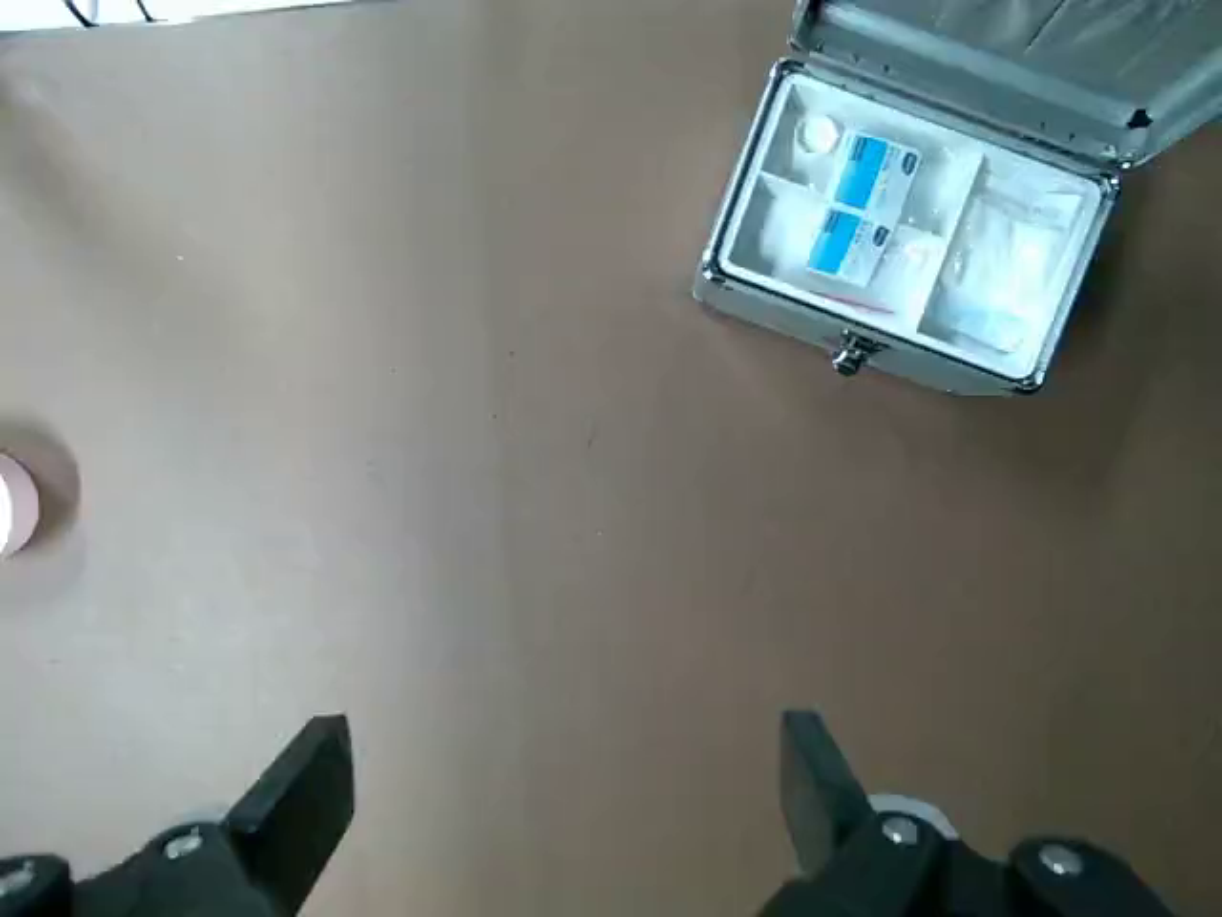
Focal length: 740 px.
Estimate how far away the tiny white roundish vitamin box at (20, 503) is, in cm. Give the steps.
Real size ≈ 7.5 cm
Opposite edges: (20, 465), (20, 549)
Size in the image = 549 - 465 = 84 px
Depth = focal length · real size / size in the image = 740 · 7.5 / 84 = 66.1 cm
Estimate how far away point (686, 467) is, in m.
0.633
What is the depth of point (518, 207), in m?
0.623
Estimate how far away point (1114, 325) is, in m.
0.611
